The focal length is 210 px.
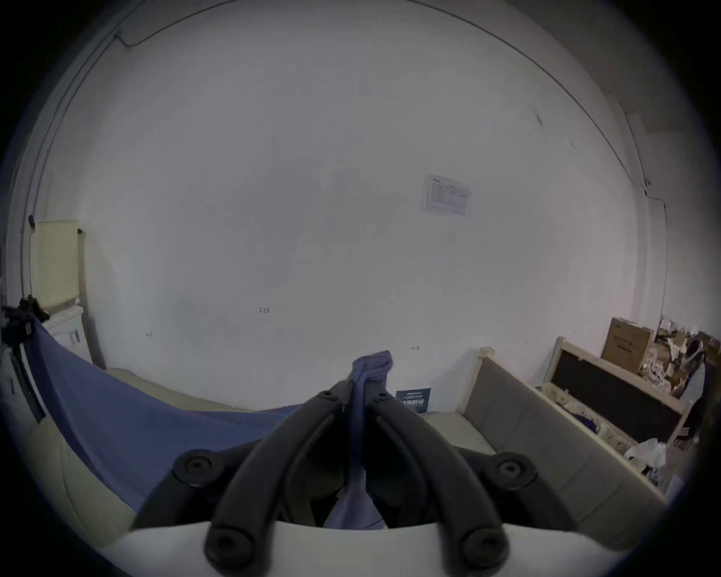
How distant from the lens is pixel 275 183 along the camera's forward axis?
663 millimetres

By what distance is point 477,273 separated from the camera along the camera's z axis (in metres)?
0.843

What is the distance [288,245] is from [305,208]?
5.67 inches

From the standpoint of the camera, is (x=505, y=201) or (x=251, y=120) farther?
(x=505, y=201)

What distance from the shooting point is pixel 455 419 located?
2.690ft

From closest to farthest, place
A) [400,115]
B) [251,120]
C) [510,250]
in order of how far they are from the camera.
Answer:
[251,120] → [400,115] → [510,250]

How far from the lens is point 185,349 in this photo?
0.703 metres

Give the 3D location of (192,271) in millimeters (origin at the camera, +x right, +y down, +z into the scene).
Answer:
(-653, -68, 664)

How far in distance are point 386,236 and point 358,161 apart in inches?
11.93

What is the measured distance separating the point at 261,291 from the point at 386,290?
1.514ft

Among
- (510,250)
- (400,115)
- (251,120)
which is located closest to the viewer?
(251,120)

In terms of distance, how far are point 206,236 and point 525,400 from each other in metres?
1.304

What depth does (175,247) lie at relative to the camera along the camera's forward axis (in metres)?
0.633

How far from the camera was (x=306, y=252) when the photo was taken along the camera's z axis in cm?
72.5

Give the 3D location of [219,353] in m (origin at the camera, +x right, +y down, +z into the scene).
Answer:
(-0.579, 0.265, 0.731)

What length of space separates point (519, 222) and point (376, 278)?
79.4 centimetres

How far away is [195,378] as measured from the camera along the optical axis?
28.62 inches

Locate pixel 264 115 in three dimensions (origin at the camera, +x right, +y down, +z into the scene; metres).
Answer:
(-0.374, -0.673, 0.594)

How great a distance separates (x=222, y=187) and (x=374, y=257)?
25.06 inches

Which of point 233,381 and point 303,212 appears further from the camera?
point 233,381

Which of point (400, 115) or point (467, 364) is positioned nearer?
point (400, 115)

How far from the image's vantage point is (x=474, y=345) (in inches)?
35.53

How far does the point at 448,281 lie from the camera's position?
0.826 m
